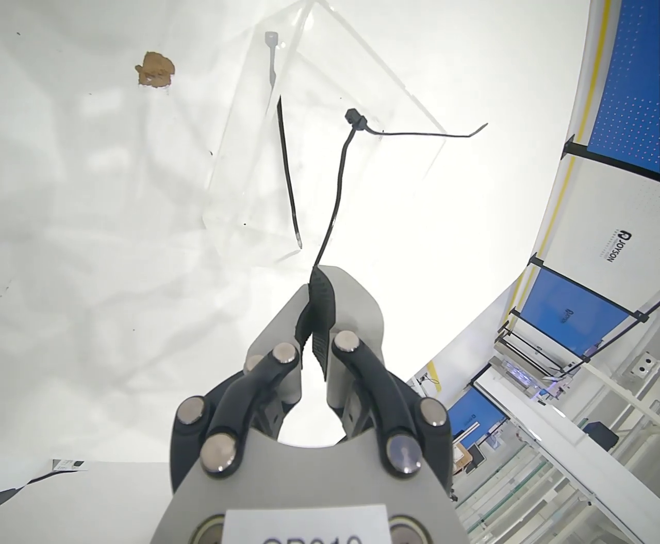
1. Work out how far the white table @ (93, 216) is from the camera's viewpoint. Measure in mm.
About 110 millimeters.
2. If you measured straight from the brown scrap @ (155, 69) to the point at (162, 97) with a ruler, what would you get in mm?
Just about 10 millimeters.
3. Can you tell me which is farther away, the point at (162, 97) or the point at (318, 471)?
The point at (162, 97) is deeper.
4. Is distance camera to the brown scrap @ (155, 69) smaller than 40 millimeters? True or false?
false
